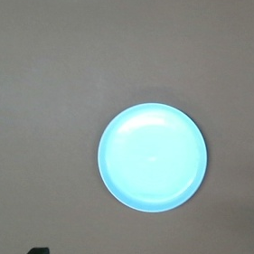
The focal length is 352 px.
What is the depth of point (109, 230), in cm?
61.9
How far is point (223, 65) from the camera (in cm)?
60.7
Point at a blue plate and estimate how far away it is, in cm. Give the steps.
Pixel: (152, 156)
Edges: (98, 157), (207, 157)
Span in the image = 207 - 98 = 109 px
Physical span ~ 18.8 cm
Distance = focal length * physical span / span in the image = 352 * 18.8 / 109 = 60.7 cm
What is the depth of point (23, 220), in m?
0.628
